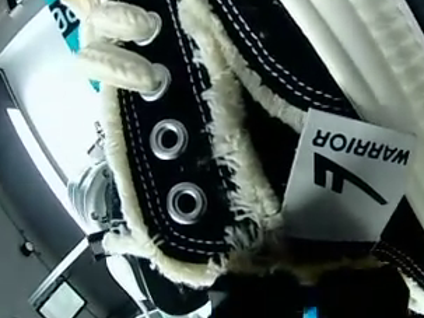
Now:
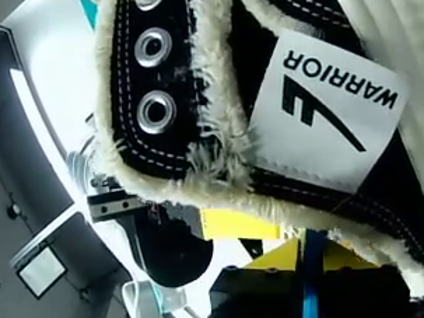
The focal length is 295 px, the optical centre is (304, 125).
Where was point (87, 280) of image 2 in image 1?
[107, 310]
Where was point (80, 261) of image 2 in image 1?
[98, 291]
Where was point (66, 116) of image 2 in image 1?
[65, 148]
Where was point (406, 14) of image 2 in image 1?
[407, 81]
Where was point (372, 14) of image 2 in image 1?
[374, 92]
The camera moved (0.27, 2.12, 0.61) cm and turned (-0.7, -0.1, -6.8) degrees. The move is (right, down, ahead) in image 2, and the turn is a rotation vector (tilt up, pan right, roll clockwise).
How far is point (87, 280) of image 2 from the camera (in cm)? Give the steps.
Same point in image 1: (107, 310)
Lens distortion: too large to triangulate
Depth by eye: about 222.2 cm
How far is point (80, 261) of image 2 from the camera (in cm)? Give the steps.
Same point in image 1: (98, 291)
Lens distortion: too large to triangulate
Depth by eye: about 219.5 cm
